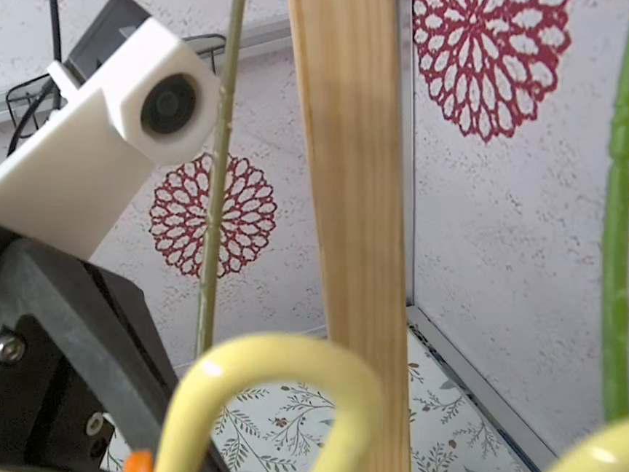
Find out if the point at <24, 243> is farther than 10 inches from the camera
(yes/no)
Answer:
No
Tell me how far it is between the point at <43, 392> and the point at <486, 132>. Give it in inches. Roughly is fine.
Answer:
19 inches
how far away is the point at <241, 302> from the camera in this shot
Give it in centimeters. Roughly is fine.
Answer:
70 centimeters
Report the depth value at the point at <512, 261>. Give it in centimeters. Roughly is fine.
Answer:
55 centimeters
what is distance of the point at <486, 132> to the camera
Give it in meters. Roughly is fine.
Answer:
0.53 meters
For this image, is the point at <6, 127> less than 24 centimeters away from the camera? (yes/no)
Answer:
No
